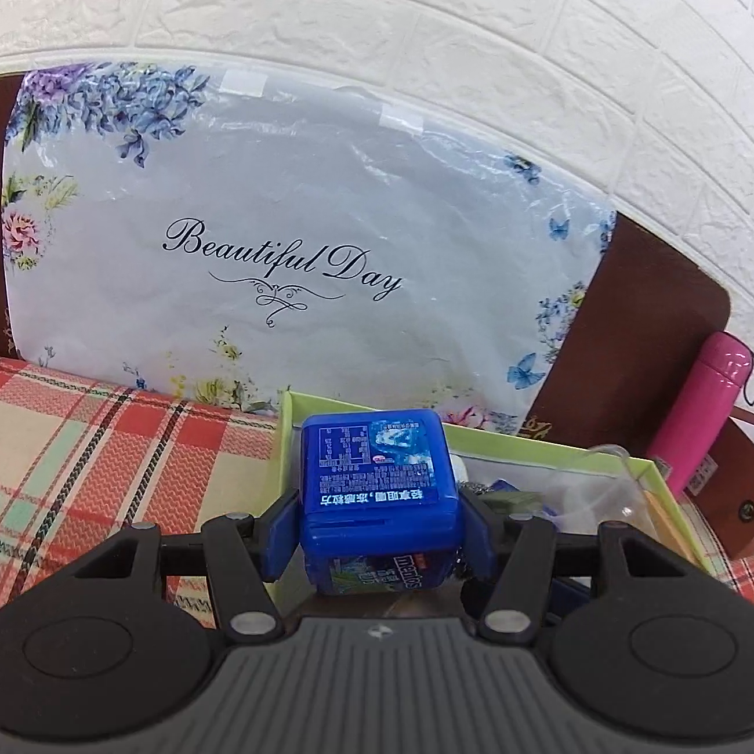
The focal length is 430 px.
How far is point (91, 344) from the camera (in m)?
0.300
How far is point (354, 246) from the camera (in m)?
0.287
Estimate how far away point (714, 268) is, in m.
0.343
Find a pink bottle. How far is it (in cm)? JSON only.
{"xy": [721, 370], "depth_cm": 33.2}
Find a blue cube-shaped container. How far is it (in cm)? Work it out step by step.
Location: (383, 519)
Opposite edges: (302, 506), (457, 497)
Apparent span = √((457 − 302)² + (506 − 497)²) = 155 px
Physical span ≈ 4.9 cm
Depth = focal length × physical span / apparent span = 430 × 4.9 / 155 = 13.6 cm
